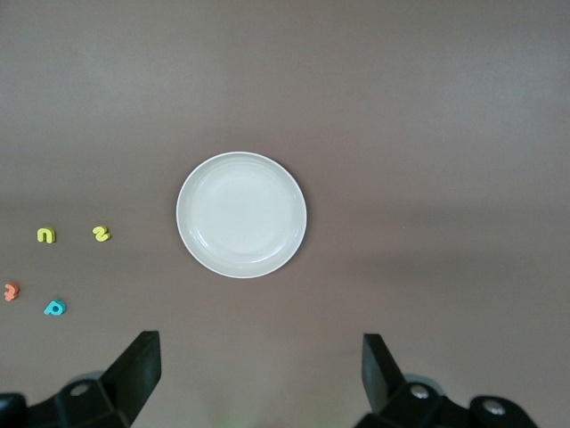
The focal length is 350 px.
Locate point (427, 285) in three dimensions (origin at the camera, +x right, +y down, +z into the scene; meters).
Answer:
(0.234, 0.117, 0.571)

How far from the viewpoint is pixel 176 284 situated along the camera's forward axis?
582 millimetres

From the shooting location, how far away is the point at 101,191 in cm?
54.5

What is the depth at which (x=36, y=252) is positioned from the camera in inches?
22.55

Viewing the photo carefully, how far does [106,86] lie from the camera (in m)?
0.51

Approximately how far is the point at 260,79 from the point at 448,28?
27.4cm

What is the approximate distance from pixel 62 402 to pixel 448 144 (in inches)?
21.40

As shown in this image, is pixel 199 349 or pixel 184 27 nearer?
pixel 184 27

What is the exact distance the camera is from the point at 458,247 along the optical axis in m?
0.55

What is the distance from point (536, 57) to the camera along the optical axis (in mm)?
487

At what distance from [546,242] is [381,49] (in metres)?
0.40

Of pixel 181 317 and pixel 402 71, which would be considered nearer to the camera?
pixel 402 71

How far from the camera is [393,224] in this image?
0.55 metres

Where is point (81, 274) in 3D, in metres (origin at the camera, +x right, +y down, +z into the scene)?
(-0.350, 0.100, 0.581)

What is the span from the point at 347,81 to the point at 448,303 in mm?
397

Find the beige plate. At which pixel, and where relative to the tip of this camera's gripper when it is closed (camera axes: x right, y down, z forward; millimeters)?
(241,214), offset (-61, -61, 380)

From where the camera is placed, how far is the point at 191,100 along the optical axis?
0.51 meters
